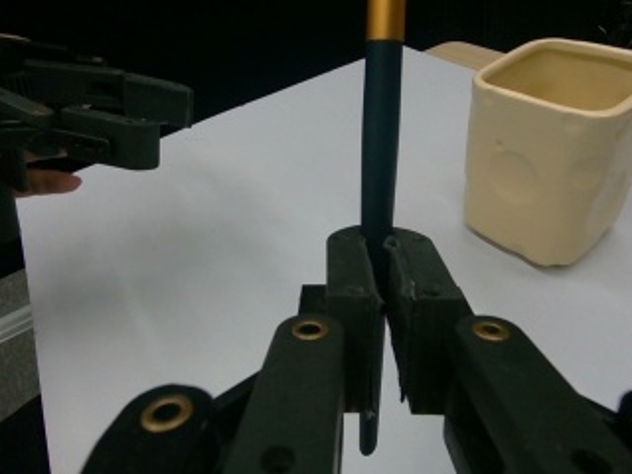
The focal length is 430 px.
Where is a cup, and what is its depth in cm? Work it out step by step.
Position in the image: (571, 95)
Edges: (507, 250), (587, 42)
Apparent span = sqrt((587 - 507)**2 + (250 - 42)**2) = 223 px
Physical span ~ 13.0 cm
Depth = focal length * physical span / apparent span = 430 * 13.0 / 223 = 25.1 cm
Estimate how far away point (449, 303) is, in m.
0.066
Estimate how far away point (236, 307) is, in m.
0.281
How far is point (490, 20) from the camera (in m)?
1.581
